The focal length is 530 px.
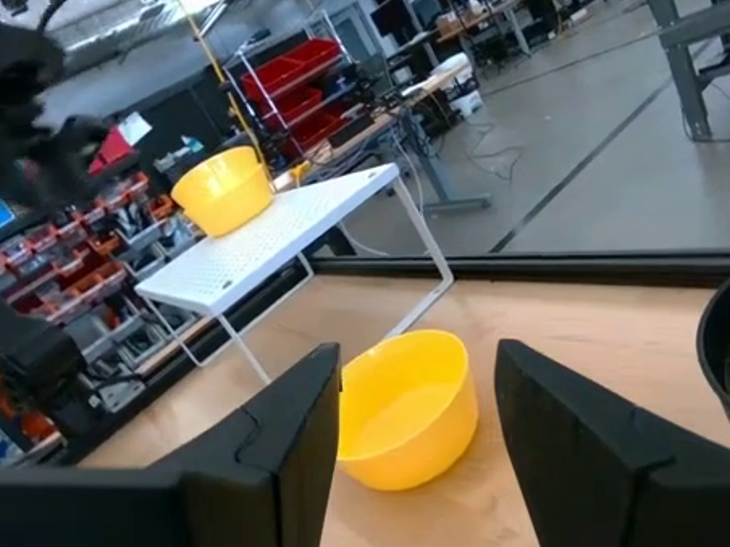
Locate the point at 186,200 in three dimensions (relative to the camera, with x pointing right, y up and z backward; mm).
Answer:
(-215, 87, -627)

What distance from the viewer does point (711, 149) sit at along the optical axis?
2368mm

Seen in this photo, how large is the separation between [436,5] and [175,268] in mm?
4668

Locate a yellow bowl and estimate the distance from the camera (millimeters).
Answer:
(401, 405), 390 millimeters

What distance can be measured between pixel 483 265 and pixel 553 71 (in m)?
5.030

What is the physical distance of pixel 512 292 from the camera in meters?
0.458

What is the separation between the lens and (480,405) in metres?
0.354

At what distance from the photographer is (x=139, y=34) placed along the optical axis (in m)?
4.004

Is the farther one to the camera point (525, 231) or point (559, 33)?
point (559, 33)

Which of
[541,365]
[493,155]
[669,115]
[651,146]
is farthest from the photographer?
[493,155]

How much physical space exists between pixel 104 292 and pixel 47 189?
6.690 feet

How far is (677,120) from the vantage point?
9.293 feet

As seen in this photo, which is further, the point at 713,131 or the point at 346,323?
the point at 713,131

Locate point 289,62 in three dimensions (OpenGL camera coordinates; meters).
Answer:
(-0.528, 1.486, -3.657)

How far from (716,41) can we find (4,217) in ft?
11.135

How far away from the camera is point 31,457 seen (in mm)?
699

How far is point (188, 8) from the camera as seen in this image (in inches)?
157.92

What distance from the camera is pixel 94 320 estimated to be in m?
2.233
